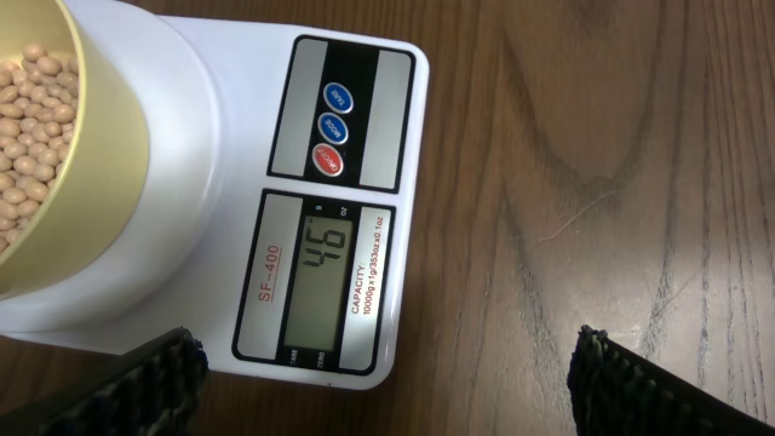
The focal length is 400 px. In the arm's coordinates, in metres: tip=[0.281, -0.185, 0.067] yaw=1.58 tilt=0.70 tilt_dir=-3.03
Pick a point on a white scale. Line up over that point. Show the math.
White scale: pixel (262, 242)
Going straight down, the gripper lands at: (404, 339)
Error right in the picture ≈ -0.057 m
Error up in the picture ≈ 0.039 m
Picture right, in the arm's axes = (cos(yaw), sin(yaw)) = (cos(1.58), sin(1.58)) = (-0.009, 1.000)
Picture up, in the arm's axes = (-sin(yaw), cos(yaw)) = (-1.000, -0.009)
Move = error right * picture right + error up * picture up = -0.057 * (-0.009, 1.000) + 0.039 * (-1.000, -0.009) = (-0.038, -0.057) m
Target = tip + move = (0.281, -0.185) + (-0.038, -0.057) = (0.243, -0.242) m
Distance to move = sqrt((-0.038)^2 + (-0.057)^2) = 0.069 m
Lined up to begin with (within 0.02 m)? 0.069 >= 0.02, so no
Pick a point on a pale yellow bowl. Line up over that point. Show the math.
Pale yellow bowl: pixel (87, 207)
Going straight down, the gripper lands at: (404, 339)
Error right in the picture ≈ -0.091 m
Error up in the picture ≈ 0.040 m
Picture right, in the arm's axes = (cos(yaw), sin(yaw)) = (cos(1.58), sin(1.58)) = (-0.009, 1.000)
Picture up, in the arm's axes = (-sin(yaw), cos(yaw)) = (-1.000, -0.009)
Move = error right * picture right + error up * picture up = -0.091 * (-0.009, 1.000) + 0.040 * (-1.000, -0.009) = (-0.039, -0.091) m
Target = tip + move = (0.281, -0.185) + (-0.039, -0.091) = (0.242, -0.276) m
Distance to move = sqrt((-0.039)^2 + (-0.091)^2) = 0.099 m
Lined up to begin with (within 0.02 m)? 0.099 >= 0.02, so no
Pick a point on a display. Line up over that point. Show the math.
Display: pixel (323, 248)
Going straight down, the gripper lands at: (404, 339)
Error right in the picture ≈ -0.032 m
Error up in the picture ≈ 0.036 m
Picture right, in the arm's axes = (cos(yaw), sin(yaw)) = (cos(1.58), sin(1.58)) = (-0.009, 1.000)
Picture up, in the arm's axes = (-sin(yaw), cos(yaw)) = (-1.000, -0.009)
Move = error right * picture right + error up * picture up = -0.032 * (-0.009, 1.000) + 0.036 * (-1.000, -0.009) = (-0.036, -0.032) m
Target = tip + move = (0.281, -0.185) + (-0.036, -0.032) = (0.245, -0.217) m
Distance to move = sqrt((-0.036)^2 + (-0.032)^2) = 0.048 m
Lined up to begin with (within 0.02 m)? 0.048 >= 0.02, so no
